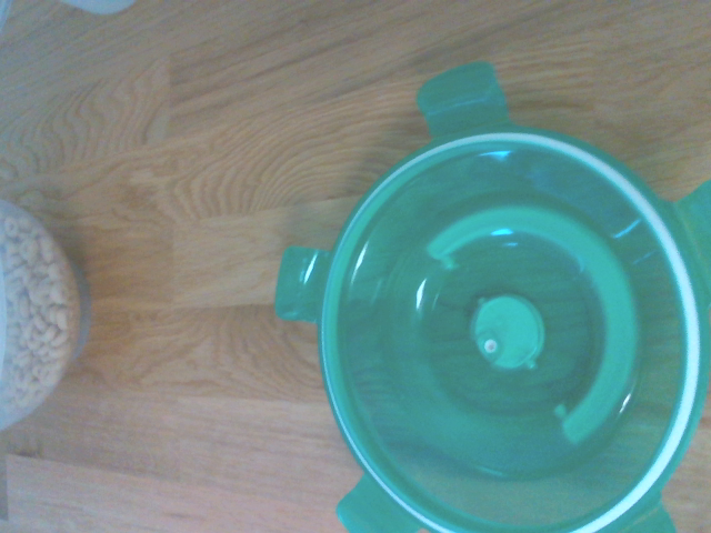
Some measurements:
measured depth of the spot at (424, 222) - 29.5 cm
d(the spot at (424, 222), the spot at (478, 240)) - 2.5 cm
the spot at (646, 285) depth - 24.6 cm
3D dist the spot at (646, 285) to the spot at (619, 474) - 7.2 cm
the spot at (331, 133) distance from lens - 33.9 cm
